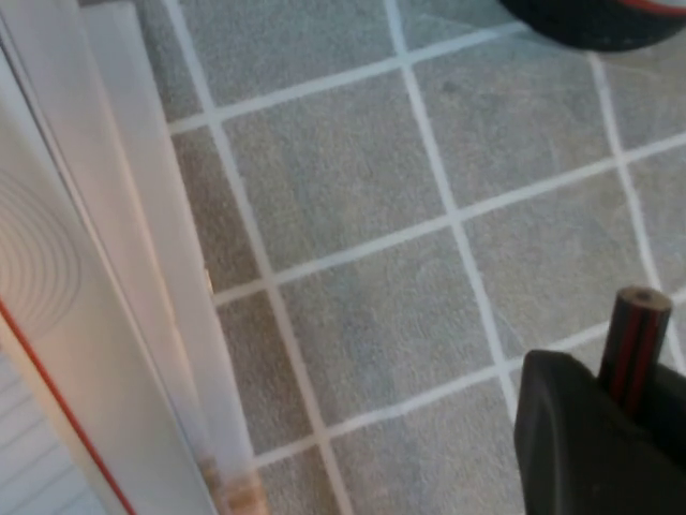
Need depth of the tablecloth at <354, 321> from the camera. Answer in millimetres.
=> 155mm
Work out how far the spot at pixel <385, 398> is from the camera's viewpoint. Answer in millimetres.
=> 157mm
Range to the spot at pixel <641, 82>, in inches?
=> 6.6in
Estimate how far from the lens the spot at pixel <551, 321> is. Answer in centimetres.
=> 16.5cm
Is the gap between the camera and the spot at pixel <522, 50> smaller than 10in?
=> Yes
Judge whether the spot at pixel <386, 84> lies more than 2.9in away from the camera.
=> Yes
